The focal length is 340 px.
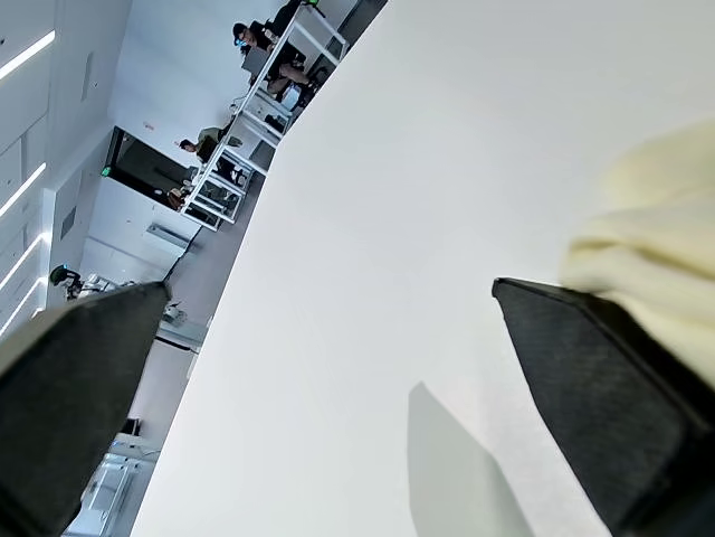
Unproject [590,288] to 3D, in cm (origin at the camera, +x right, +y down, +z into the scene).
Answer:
(5.3, 0.1, 7.7)

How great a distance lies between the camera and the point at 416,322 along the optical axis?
0.16 metres

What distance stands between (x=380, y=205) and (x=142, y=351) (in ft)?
0.66

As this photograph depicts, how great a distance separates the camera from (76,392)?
6.2cm

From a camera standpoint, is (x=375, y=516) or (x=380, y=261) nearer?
(x=375, y=516)

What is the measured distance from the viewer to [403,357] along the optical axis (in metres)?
0.16

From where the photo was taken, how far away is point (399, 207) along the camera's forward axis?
23.1 centimetres

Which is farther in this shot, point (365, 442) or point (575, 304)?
point (365, 442)

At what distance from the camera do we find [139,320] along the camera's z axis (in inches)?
3.26

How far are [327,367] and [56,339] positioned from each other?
0.16 meters

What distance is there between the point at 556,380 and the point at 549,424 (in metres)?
0.01

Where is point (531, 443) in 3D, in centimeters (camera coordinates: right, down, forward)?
(5.2, 4.7, 10.0)

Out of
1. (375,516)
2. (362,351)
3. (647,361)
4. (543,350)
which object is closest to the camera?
(647,361)

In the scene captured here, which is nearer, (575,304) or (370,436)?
(575,304)

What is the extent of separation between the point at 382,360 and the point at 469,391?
2.17 inches

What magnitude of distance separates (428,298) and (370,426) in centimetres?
6.6

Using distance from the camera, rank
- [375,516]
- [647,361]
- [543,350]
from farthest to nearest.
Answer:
[375,516], [543,350], [647,361]

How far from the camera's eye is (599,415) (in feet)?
0.19

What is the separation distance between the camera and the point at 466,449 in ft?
0.38

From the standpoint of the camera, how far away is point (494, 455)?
107 mm

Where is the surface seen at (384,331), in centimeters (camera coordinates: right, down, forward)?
(1.5, 2.5, 18.1)

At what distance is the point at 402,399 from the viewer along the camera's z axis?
0.487 feet
